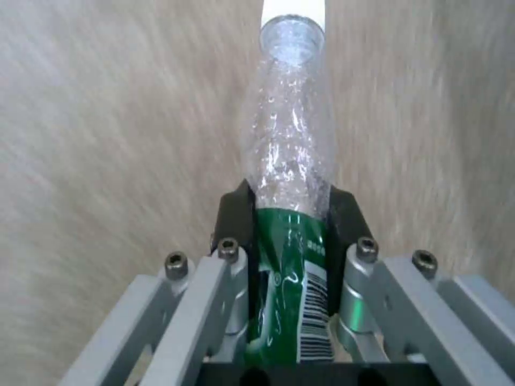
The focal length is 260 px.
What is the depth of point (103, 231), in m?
0.199
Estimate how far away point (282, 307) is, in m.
0.095
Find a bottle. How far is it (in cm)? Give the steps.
Pixel: (288, 126)
Edge pixels: (249, 182), (331, 180)
Size in the image = sqrt((331 - 249)**2 + (182 - 180)**2) = 82 px
Actual size ~ 3.6 cm
Distance = focal length * actual size / size in the image = 260 * 3.6 / 82 = 11.4 cm
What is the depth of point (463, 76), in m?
0.260
